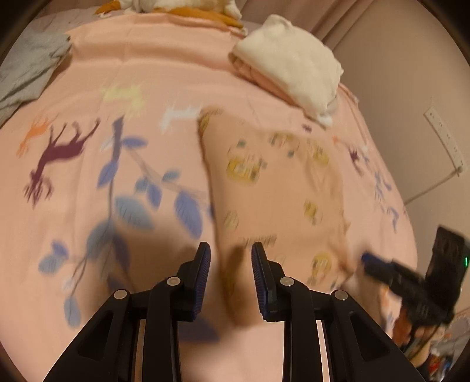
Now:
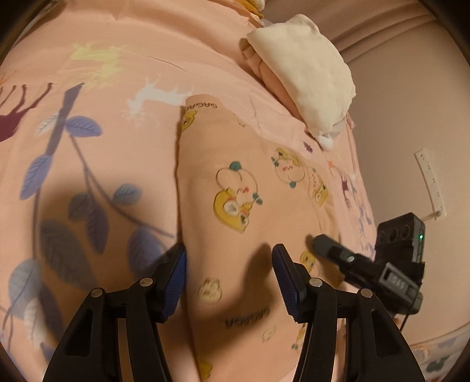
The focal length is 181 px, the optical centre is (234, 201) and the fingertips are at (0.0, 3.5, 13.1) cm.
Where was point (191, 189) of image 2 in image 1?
[215, 169]
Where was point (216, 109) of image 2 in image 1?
[221, 115]
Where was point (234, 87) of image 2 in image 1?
[233, 95]
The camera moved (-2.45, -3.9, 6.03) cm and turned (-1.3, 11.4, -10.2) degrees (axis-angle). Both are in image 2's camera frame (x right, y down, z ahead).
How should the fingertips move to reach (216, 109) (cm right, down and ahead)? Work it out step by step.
In image 1: (221, 115)
Lens distortion: too large to triangulate
Depth ≈ 13.7 cm
Right of the camera ≈ -1.5 cm
Down from the camera ≈ -7.7 cm
Offset = (right, down, depth) − fingertips = (-1.5, -7.7, 13.7) − (0.0, 3.5, 13.1) = (-1.5, -11.2, 0.6) cm
Between the fingers? no
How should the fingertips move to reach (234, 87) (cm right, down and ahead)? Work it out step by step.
In image 1: (233, 95)
Lens distortion: too large to triangulate
Depth ≈ 21.8 cm
Right of the camera ≈ 0.0 cm
Down from the camera ≈ -16.0 cm
Offset = (right, down, depth) − fingertips = (0.0, -16.0, 21.8) − (0.0, 3.5, 13.1) = (0.0, -19.5, 8.7) cm
Between the fingers? no
